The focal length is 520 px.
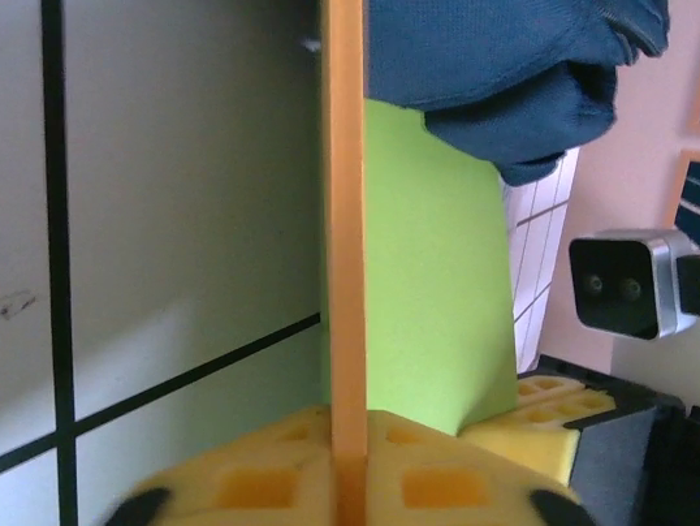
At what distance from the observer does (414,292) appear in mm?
157

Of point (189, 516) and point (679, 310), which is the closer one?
point (189, 516)

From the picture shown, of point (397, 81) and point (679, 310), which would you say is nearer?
point (397, 81)

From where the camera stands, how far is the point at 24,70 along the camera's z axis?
0.080 m

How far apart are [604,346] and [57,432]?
2.229ft

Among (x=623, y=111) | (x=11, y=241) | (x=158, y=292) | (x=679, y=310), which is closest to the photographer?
(x=11, y=241)

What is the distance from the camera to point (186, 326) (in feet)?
0.408

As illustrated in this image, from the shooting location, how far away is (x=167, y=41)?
0.100 metres

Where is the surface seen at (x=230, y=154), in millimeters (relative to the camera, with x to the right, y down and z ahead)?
(-29, -26, 123)

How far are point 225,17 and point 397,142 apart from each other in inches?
2.31

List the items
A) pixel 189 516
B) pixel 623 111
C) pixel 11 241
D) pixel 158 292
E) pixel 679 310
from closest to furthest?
pixel 189 516 < pixel 11 241 < pixel 158 292 < pixel 679 310 < pixel 623 111

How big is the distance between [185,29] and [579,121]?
0.328 ft

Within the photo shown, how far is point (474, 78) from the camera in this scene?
0.389 ft

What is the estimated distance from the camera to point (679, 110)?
0.574 m

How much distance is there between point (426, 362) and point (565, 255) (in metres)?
0.552

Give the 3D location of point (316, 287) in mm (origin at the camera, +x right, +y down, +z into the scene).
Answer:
(-11, 8, 172)

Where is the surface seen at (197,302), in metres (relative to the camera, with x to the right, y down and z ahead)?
(-0.037, 0.010, 0.126)

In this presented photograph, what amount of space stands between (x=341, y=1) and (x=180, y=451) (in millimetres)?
113

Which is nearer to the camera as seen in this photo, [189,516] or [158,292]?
[189,516]

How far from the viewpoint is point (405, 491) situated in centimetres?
6.9

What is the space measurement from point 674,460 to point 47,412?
20.2 cm

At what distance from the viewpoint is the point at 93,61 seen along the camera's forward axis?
8.9 centimetres

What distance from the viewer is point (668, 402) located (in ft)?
0.621
